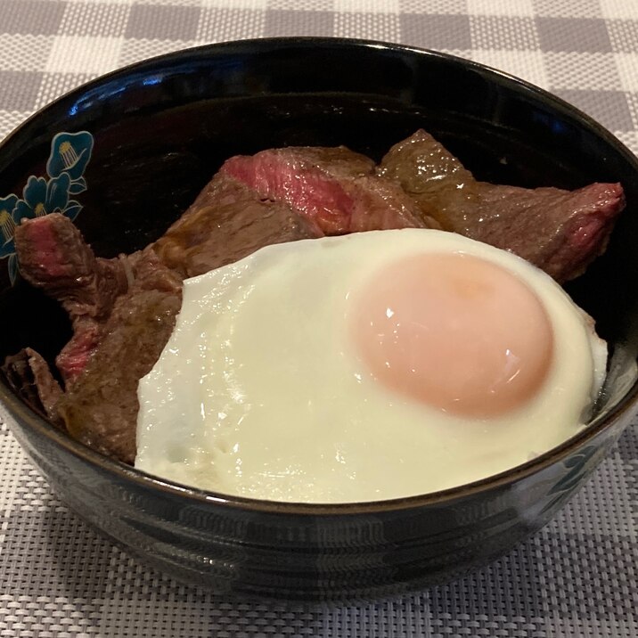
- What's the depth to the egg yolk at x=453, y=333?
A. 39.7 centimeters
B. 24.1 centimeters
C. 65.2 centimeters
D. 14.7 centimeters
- B
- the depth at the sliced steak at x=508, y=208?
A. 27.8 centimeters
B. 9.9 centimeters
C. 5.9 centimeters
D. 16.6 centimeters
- A
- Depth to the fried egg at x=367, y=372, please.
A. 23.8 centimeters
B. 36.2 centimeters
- A
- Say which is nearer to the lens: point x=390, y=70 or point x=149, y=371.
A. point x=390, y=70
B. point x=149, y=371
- B
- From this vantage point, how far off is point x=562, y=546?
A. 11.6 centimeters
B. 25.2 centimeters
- B
